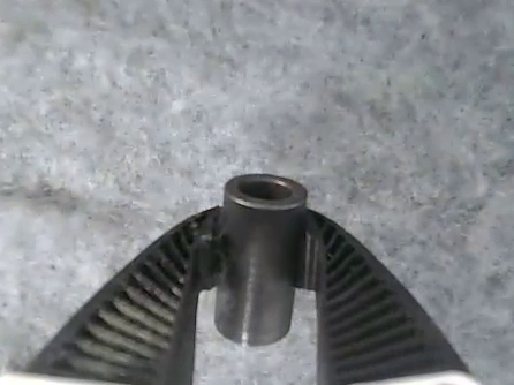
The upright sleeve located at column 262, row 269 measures 0.02 meters across.
